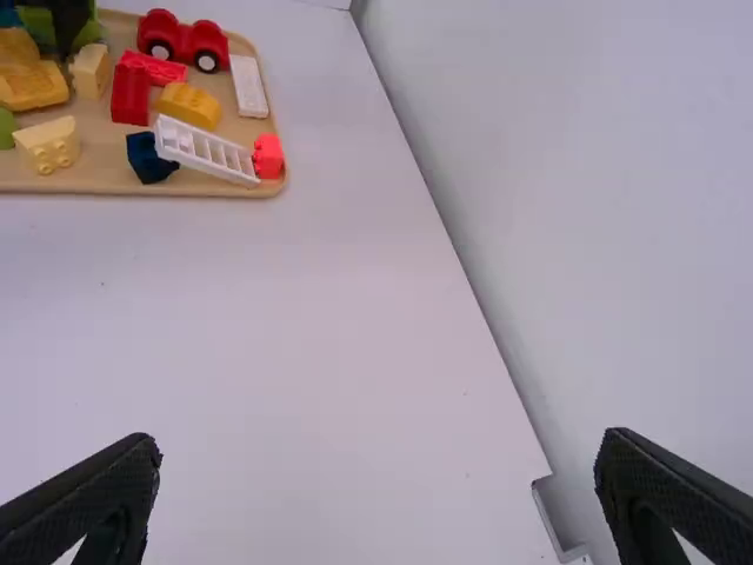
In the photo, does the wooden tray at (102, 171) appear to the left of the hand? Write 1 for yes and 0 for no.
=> 1
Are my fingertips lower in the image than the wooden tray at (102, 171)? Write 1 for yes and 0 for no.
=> 1
